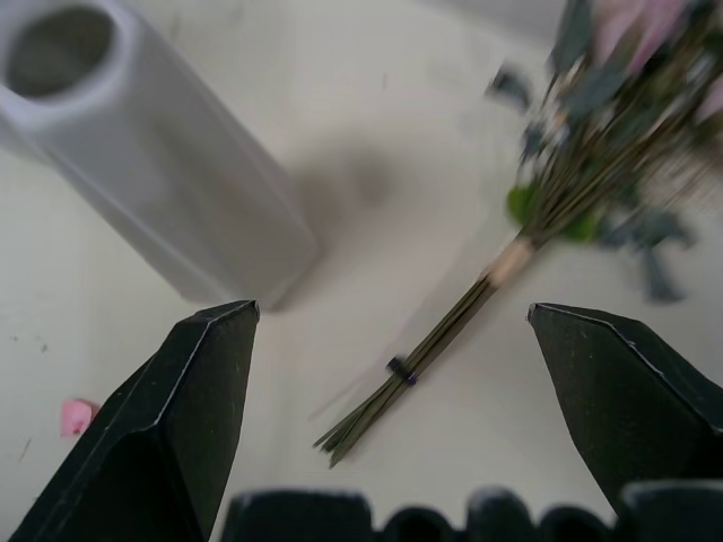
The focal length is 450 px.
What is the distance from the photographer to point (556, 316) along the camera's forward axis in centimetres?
9.2

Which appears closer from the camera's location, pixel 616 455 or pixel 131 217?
pixel 616 455

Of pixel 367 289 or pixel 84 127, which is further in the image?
pixel 367 289

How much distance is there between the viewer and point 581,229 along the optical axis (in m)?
0.237

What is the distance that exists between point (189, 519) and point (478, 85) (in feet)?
0.883

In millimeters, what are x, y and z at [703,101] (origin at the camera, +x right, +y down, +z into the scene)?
(158, -77, 202)

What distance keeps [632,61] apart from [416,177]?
0.113 m

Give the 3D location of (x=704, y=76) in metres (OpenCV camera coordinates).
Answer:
(0.156, -0.087, 0.199)

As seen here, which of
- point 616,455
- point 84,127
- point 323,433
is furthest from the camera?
point 323,433

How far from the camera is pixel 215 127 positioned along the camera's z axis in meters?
0.141

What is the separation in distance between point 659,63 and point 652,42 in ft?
0.039

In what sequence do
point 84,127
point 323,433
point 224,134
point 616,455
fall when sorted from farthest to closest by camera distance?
point 323,433 → point 224,134 → point 84,127 → point 616,455

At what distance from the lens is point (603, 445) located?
7.6 cm

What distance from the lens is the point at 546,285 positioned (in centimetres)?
23.2

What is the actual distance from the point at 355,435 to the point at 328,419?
0.051 ft

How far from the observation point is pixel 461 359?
22.5cm

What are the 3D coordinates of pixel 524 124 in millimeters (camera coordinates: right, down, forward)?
(97, -84, 258)

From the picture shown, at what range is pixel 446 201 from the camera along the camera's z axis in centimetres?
24.9

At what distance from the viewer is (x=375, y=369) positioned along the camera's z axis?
0.744 ft

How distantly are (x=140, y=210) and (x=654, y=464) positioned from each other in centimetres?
14.8

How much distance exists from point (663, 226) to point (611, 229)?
2.6 cm

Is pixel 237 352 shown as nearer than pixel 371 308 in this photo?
Yes

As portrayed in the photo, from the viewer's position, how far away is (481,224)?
24.4 cm
